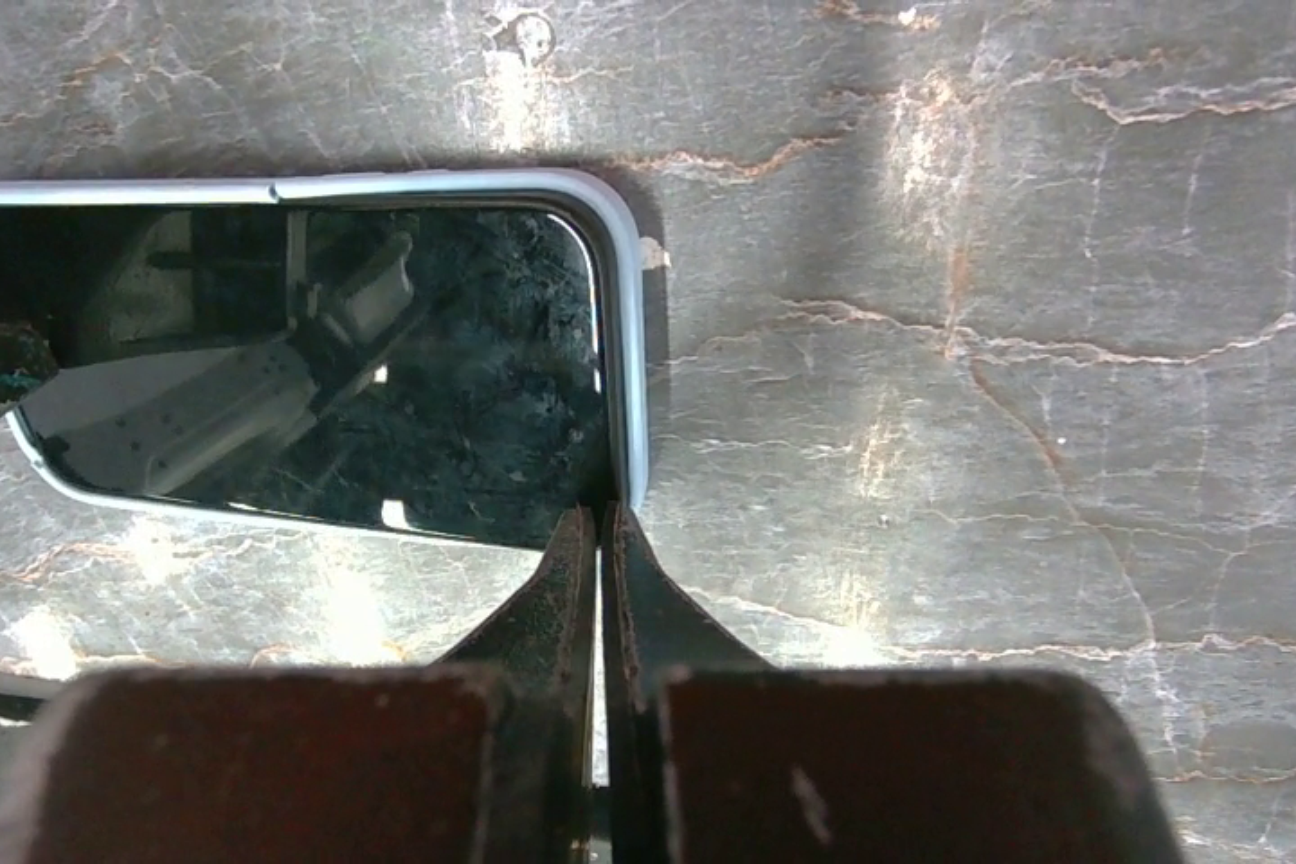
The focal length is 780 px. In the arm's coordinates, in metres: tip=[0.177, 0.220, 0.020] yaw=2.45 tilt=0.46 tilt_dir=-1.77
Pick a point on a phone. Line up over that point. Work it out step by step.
Phone: pixel (350, 341)
Spot straight below the gripper: (612, 491)
Error right in the image ≈ -0.055 m
Error up in the image ≈ 0.029 m
Image right, in the arm's axes = (cos(yaw), sin(yaw)) = (cos(2.45), sin(2.45)) = (-0.770, 0.638)
Image up, in the arm's axes = (-sin(yaw), cos(yaw)) = (-0.638, -0.770)
Move = error right · image right + error up · image up = -0.055 · (-0.770, 0.638) + 0.029 · (-0.638, -0.770) = (0.024, -0.057) m
Goal = tip + move = (0.177, 0.220) + (0.024, -0.057) = (0.201, 0.163) m
Distance to move = √(0.024² + (-0.057)²) = 0.062 m
Lined up before the move (within 0.02 m)? 0.062 ≥ 0.02, so no
